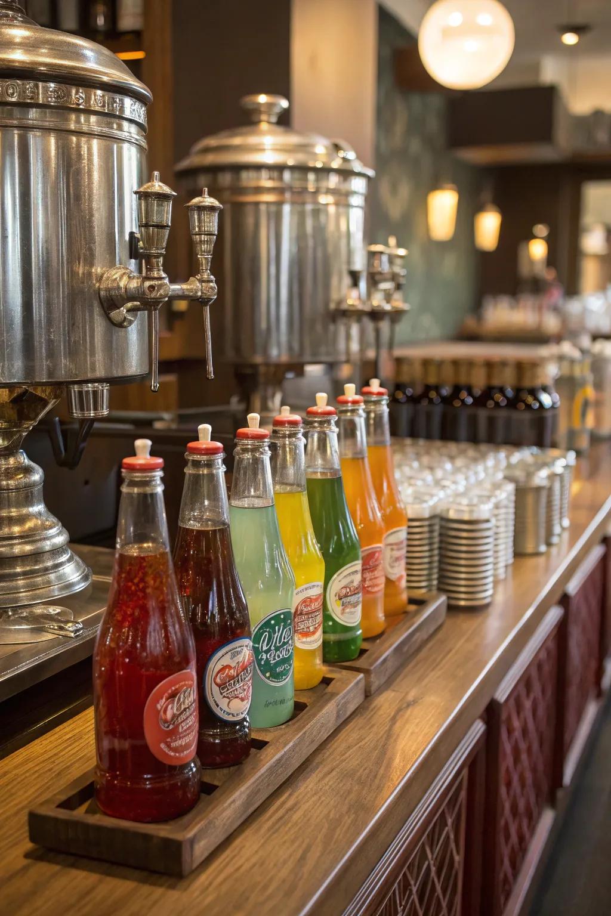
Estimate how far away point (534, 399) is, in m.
2.471
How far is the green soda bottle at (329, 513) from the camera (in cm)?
103.4
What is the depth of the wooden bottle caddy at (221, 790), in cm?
75.1
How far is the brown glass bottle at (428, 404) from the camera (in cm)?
250.8
